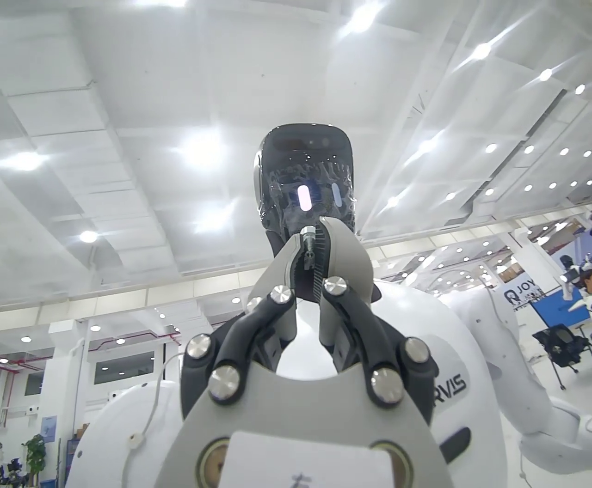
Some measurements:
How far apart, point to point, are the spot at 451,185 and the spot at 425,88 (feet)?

~7.9 feet

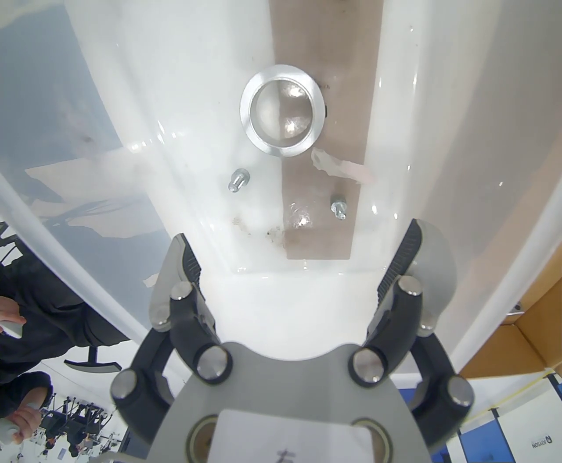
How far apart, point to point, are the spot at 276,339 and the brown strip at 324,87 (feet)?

~1.1 feet

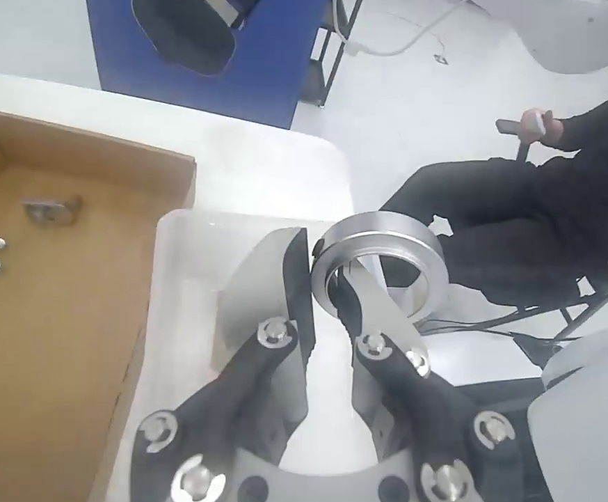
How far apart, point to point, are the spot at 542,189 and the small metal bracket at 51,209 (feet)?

~3.5 feet

